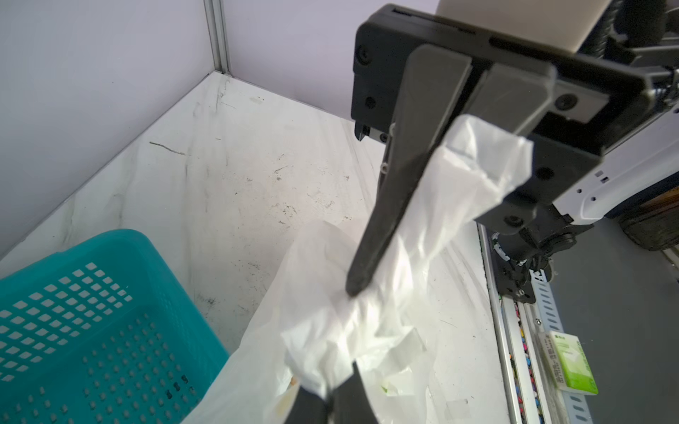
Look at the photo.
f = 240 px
**Question:** Say someone nudges the blue-green basket seen at (111, 351) straight away from the middle of the picture. Would it slide right or left?
**Answer:** left

**Question:** If you push the blue-green basket seen at (111, 351) toward the centre of the photo, on which side of it are you, left or right?
**Answer:** left

